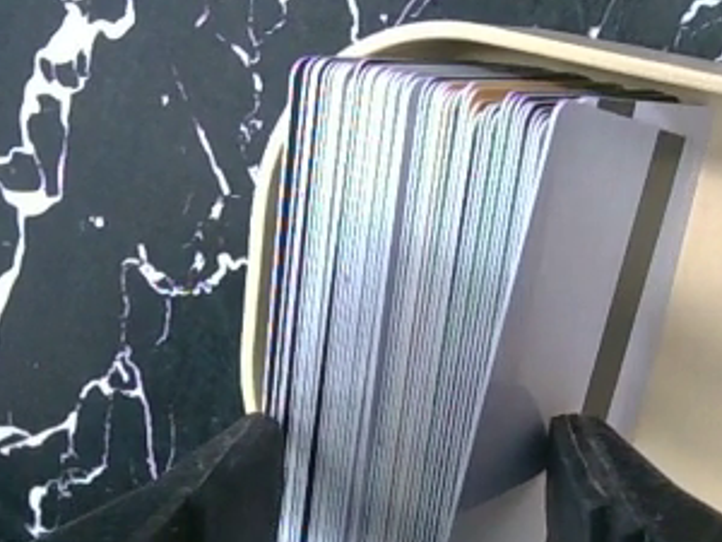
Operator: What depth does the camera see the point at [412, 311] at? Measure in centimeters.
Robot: 13.7 cm.
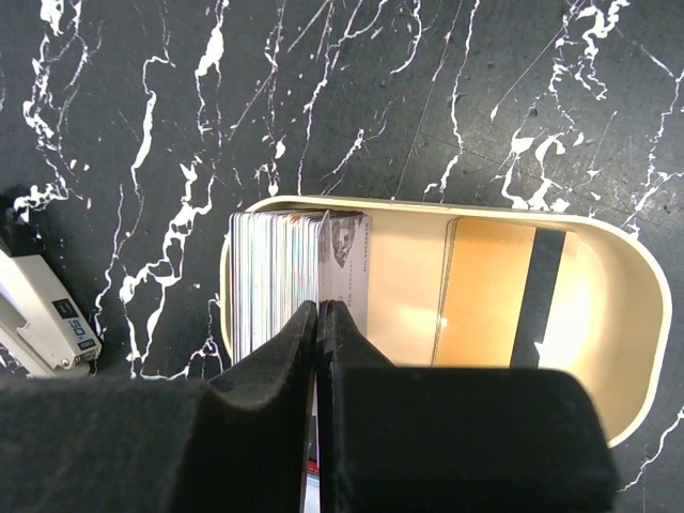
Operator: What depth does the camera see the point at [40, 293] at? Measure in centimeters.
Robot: 28.0 cm.
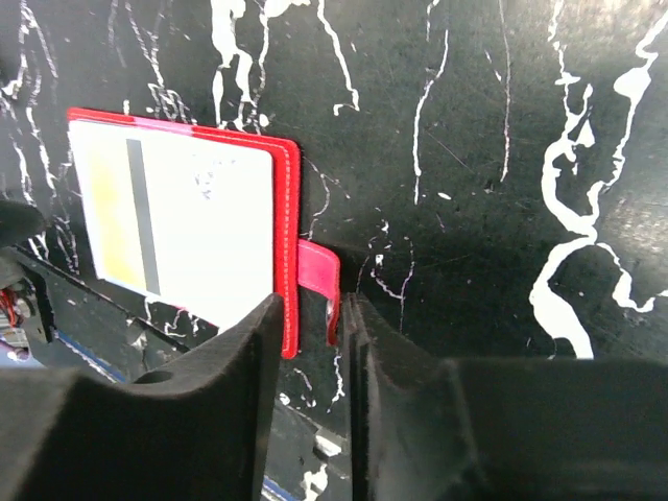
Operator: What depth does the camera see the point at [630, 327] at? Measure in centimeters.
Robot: 12.2 cm.
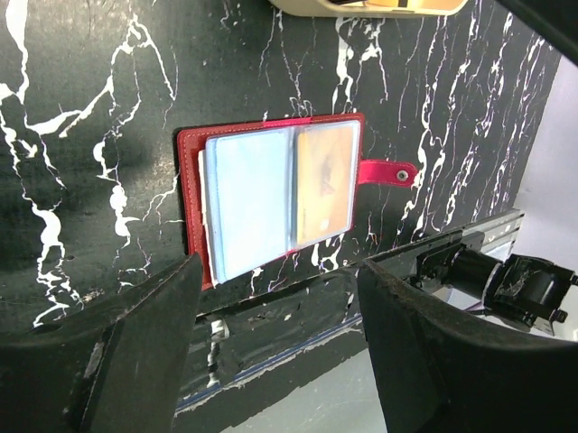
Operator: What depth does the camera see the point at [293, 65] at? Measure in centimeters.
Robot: 23.1 cm.
